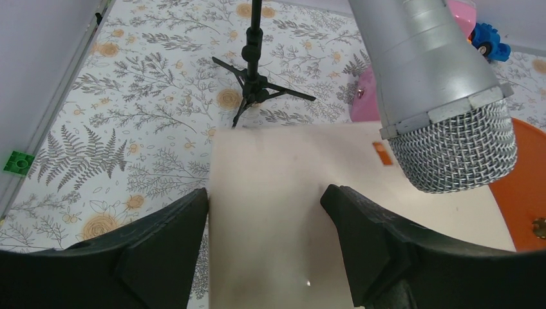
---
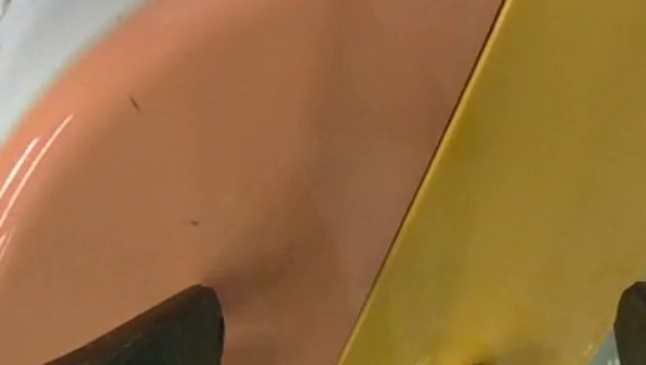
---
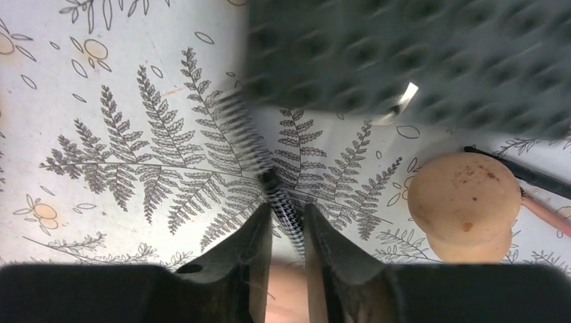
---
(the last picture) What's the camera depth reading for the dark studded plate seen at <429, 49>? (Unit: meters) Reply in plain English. About 0.103 meters.
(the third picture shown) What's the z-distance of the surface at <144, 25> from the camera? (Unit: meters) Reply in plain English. The depth is 0.111 meters.
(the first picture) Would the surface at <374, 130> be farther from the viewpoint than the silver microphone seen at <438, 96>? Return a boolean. True
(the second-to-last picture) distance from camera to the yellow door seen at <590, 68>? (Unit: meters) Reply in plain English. Its depth is about 0.153 meters.
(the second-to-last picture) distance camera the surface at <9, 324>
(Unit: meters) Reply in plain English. Around 0.140 meters.
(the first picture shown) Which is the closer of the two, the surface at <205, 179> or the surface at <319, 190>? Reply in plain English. That's the surface at <319, 190>.
